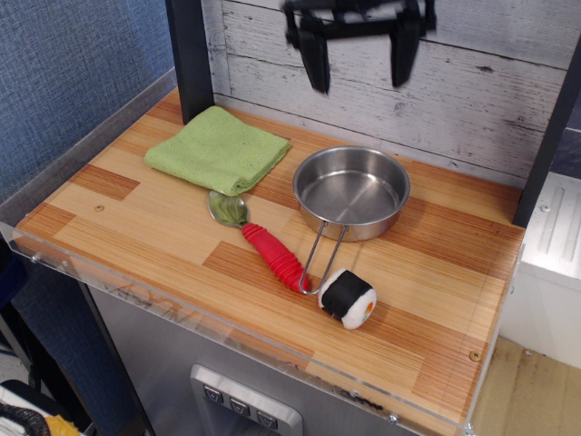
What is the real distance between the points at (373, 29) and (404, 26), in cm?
2.2
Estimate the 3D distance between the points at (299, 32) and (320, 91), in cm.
4.6
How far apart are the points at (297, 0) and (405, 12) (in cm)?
7.2
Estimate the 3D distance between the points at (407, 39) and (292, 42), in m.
0.078
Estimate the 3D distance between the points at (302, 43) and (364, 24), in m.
0.043
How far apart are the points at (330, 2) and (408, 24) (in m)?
0.053
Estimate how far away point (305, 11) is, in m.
0.364
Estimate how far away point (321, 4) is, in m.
0.363
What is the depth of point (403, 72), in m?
0.387
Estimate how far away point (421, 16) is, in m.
0.372
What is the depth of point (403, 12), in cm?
36.5
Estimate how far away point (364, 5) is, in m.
0.355
